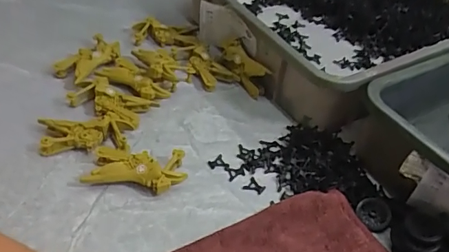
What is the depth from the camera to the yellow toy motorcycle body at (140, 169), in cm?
49.4
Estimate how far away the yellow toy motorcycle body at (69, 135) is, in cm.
52.2
